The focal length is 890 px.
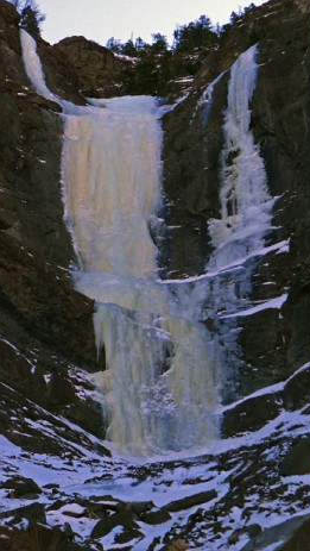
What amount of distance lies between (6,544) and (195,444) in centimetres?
2365

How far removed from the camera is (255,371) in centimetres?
3303

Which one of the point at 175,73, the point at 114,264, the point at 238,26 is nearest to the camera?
the point at 114,264

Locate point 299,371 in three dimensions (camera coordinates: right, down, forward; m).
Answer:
(3.50, 2.32, 21.50)

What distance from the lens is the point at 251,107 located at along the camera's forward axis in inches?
1606

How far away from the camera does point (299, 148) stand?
38537 millimetres

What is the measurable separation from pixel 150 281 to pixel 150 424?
8.33 meters

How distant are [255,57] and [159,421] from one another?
1949cm

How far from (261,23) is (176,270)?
16.0 meters

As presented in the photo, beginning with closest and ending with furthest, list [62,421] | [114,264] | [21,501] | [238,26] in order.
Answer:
[21,501] → [62,421] → [114,264] → [238,26]

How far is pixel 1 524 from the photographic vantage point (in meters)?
9.38

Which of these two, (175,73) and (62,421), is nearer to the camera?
(62,421)

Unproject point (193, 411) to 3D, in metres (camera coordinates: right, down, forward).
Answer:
(1.37, 4.87, 31.98)

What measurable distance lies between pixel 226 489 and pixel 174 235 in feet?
90.7

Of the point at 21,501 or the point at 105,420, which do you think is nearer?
the point at 21,501

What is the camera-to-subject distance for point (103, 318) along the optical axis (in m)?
33.0

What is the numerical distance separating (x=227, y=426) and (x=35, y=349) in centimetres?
720

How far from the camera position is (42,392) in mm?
28737

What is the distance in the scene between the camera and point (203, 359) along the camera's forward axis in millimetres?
33462

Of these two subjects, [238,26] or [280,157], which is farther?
[238,26]

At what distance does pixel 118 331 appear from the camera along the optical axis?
3296 cm

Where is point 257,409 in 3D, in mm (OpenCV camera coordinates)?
(3493, 4590, 30461)

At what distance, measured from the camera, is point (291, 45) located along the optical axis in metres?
41.5
